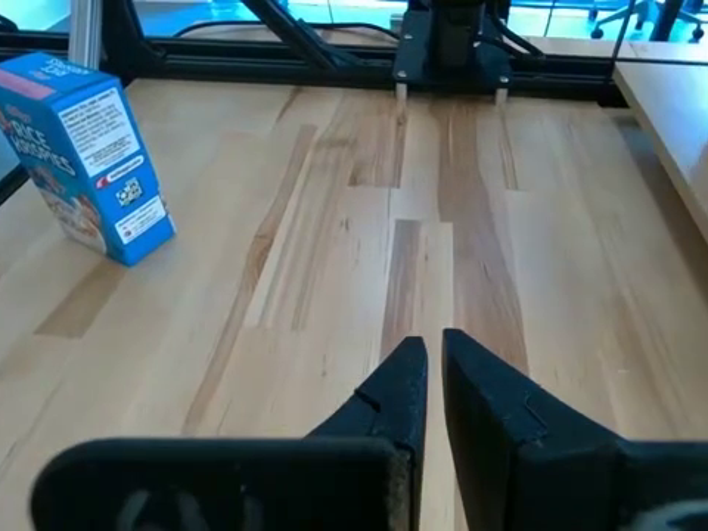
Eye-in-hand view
Pick the farther one: the spot at pixel <508, 47> or the spot at pixel <242, 425>.
the spot at pixel <508, 47>
Depth reading at the spot at pixel <43, 435>? No need to be exact. Write numbers in words.
ten inches
How far is the spot at pixel <581, 152> from where the picture was taken? No need to be exact. Write numbers in words.
seventeen inches
Quick check: how far is the spot at pixel <472, 74> from the spot at pixel <581, 152>? No need to be exact. Write numbers in words.
six inches
Let me check the distance from the spot at pixel <242, 425> to the spot at pixel <403, 50>. No need to be exact. Write numbers in words.
eighteen inches
What distance is the spot at pixel <472, 74> from the camera at? No need to be exact. Write numbers in words.
twenty inches
quick q: the spot at pixel <2, 449> farther from cam than the spot at pixel <403, 50>? Reply YES or NO.
NO
I want to know how far the spot at pixel <508, 47> is from the spot at pixel <43, 435>. No need to be exact. Write numbers in words.
twenty-one inches
